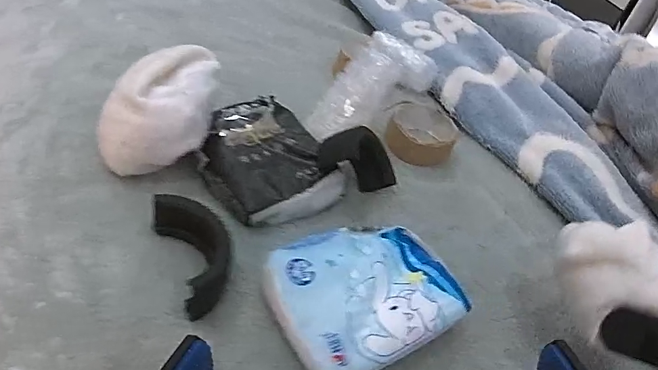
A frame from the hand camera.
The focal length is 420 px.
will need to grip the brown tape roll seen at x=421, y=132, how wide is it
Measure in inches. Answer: 1.8 inches
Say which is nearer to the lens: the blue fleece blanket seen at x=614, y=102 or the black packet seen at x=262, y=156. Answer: The black packet
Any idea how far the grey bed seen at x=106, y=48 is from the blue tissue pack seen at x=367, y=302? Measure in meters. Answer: 0.267 meters
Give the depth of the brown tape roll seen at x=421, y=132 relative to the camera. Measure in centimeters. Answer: 25.8 centimeters
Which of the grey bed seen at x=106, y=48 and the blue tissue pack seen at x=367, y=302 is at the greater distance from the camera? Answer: The grey bed
